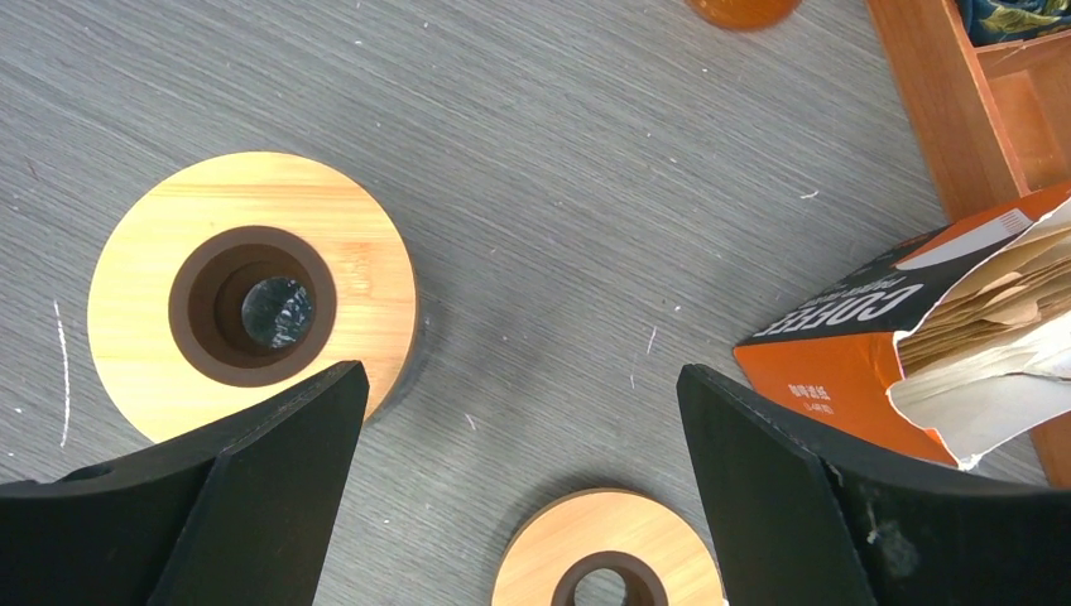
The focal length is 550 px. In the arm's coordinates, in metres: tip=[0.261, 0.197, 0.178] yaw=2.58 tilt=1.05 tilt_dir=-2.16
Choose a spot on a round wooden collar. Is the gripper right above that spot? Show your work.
Round wooden collar: at (254, 217)
Where the gripper would land: (505, 390)
Gap right in the picture: about -0.098 m
Gap up in the picture: about 0.061 m
Picture right, in the arm's axes = (cos(yaw), sin(yaw)) = (cos(2.58), sin(2.58)) = (-0.846, 0.533)
Picture up, in the arm's axes = (-sin(yaw), cos(yaw)) = (-0.533, -0.846)
Move = gap right * picture right + gap up * picture up = -0.098 * (-0.846, 0.533) + 0.061 * (-0.533, -0.846) = (0.050, -0.104) m
New position = tip + move = (0.261, 0.197) + (0.050, -0.104) = (0.311, 0.093) m
Length of the move = sqrt(0.050^2 + (-0.104)^2) = 0.115 m
Lined up (within 0.02 m)? 0.115 >= 0.02, so no
